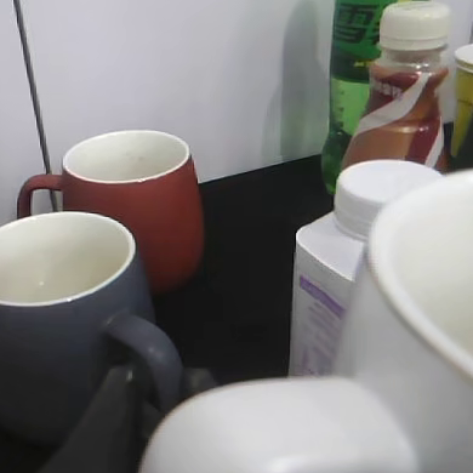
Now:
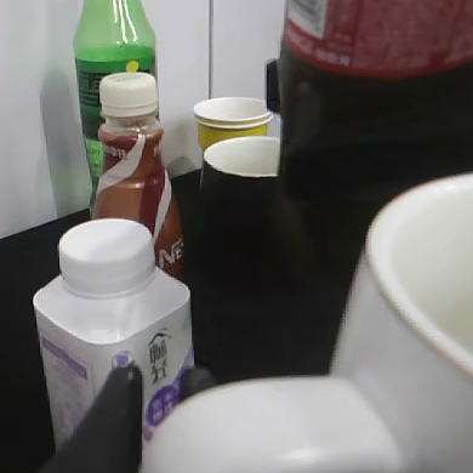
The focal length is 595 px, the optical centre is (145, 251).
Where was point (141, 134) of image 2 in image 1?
[421, 71]
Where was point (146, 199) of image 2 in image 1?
[415, 145]
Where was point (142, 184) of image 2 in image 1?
[412, 129]
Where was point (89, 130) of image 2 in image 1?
[339, 69]
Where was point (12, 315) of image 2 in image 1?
[238, 253]
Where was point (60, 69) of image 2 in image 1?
[310, 2]
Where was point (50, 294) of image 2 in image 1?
[317, 231]
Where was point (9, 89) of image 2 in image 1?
[257, 22]
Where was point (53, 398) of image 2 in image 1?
[298, 339]
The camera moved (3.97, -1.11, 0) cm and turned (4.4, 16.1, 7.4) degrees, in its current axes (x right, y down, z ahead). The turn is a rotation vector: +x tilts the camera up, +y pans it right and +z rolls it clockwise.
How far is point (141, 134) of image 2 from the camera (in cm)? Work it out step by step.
In image 1: (421, 71)
Lens distortion: small
With the camera's turn undone = (421, 71) rotated by (-4.4, -16.1, -7.4) degrees = (214, 111)
Disparity in x = 214 - 141 = 73 px
Pixels from centre = 214 - 145 = 69 px
Depth = (focal length · move right - pixels from centre · move ahead) / disparity = (595 · 3.97 - 69 · 0) / 73 = (2362.15 - 0) / 73 = 2362.15 / 73 = 32.4 cm
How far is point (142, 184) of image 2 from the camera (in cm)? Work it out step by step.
In image 1: (412, 129)
Lens distortion: small
With the camera's turn undone = (412, 129) rotated by (-4.4, -16.1, -7.4) degrees = (214, 163)
Disparity in x = 214 - 142 = 72 px
Pixels from centre = 214 - 145 = 69 px
Depth = (focal length · move right - pixels from centre · move ahead) / disparity = (595 · 3.97 - 69 · 0) / 72 = (2362.15 - 0) / 72 = 2362.15 / 72 = 32.8 cm
